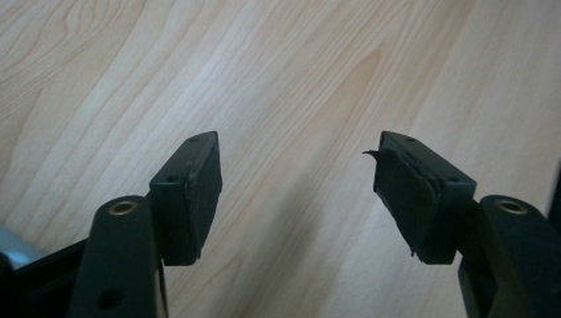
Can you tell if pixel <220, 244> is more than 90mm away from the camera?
yes

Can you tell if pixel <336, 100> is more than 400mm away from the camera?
no

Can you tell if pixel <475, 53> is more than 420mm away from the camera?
no

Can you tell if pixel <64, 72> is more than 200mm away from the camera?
no

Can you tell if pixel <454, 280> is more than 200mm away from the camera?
no

